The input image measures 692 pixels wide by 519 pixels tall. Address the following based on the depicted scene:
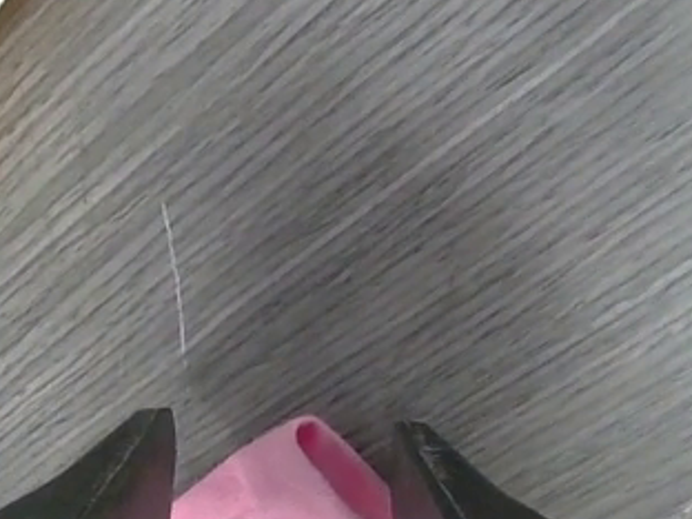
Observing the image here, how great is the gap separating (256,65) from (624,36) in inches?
2.37

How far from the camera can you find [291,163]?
0.15m

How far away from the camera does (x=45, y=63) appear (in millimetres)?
163

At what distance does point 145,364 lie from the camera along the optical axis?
0.531ft

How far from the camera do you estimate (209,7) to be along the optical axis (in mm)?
155

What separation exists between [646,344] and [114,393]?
0.316 feet

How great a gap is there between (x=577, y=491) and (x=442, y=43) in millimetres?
78

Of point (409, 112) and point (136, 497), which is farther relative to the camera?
point (409, 112)

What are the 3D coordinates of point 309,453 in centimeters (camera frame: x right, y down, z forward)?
(-0.7, 3.5, 15.3)

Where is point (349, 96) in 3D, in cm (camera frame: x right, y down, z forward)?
(0.0, -2.7, 15.0)

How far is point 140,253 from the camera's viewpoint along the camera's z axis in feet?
0.53

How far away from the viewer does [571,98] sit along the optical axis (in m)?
0.14

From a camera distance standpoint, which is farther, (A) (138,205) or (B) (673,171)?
(A) (138,205)

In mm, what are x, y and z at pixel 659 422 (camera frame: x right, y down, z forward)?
(51, 27, 142)

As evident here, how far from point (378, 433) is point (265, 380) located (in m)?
0.02

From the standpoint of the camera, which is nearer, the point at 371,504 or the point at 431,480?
the point at 431,480

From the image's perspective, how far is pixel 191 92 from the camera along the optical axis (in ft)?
0.51

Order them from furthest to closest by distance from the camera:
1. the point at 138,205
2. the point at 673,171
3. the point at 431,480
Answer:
the point at 138,205 > the point at 673,171 > the point at 431,480

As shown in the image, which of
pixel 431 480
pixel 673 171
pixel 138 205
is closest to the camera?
pixel 431 480

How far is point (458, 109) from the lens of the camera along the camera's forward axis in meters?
0.15

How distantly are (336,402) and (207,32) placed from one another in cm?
6.9

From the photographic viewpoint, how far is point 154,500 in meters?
0.13

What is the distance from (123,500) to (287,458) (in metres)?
0.05
